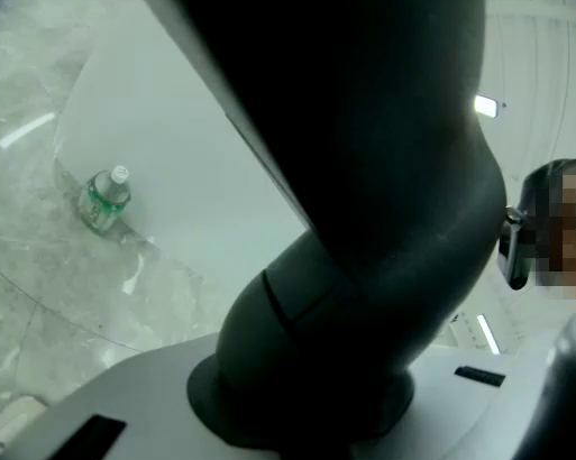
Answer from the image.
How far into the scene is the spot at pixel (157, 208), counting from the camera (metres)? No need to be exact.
0.36 m

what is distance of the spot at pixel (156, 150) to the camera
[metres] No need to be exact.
0.27 m

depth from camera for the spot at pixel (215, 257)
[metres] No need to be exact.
0.50 m

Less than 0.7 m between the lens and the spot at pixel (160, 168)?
Yes

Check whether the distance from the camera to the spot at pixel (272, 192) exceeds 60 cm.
No

